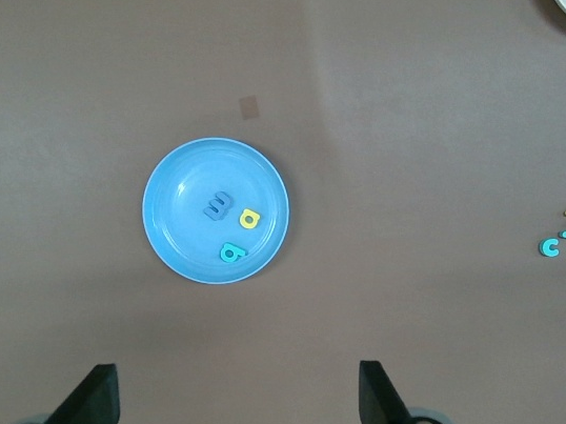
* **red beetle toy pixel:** Not visible.
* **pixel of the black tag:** Black tag not visible.
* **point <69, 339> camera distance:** 579 mm.
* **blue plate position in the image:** <174, 184>
